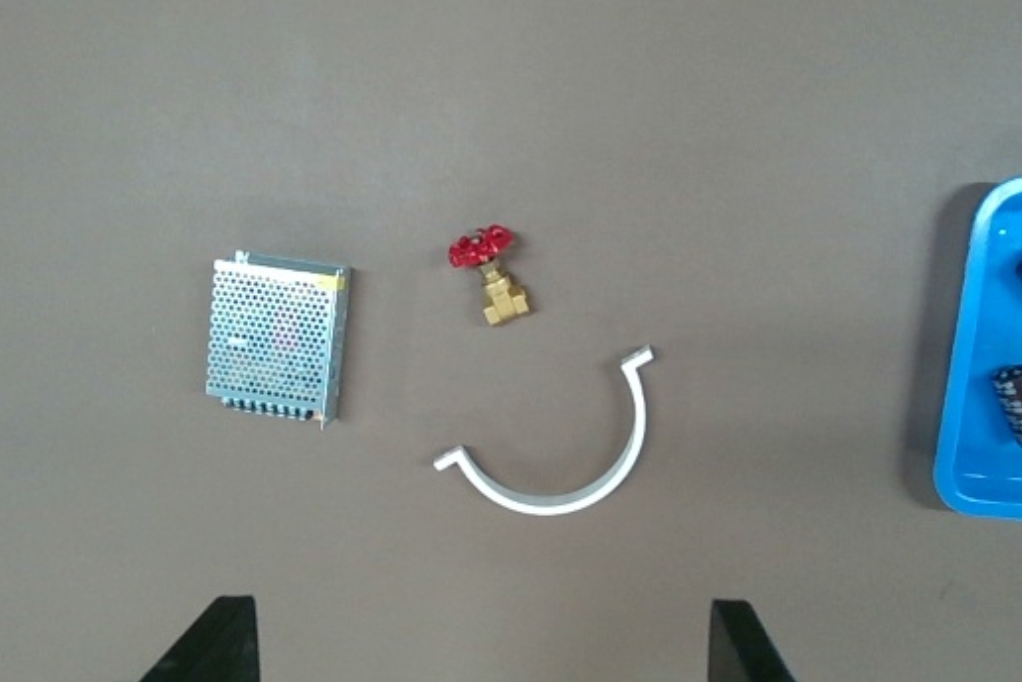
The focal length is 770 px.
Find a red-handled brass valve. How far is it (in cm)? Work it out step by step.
Position in the image: (478, 248)
Edges: (474, 232), (510, 320)
Apparent size = √((510 - 474)² + (320 - 232)²) = 95 px
Physical size ≈ 7.4 cm
Distance = focal length × physical size / apparent size = 770 × 7.4 / 95 = 60.0 cm
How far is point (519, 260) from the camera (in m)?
0.623
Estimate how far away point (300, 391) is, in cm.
61.8
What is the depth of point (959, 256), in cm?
60.3
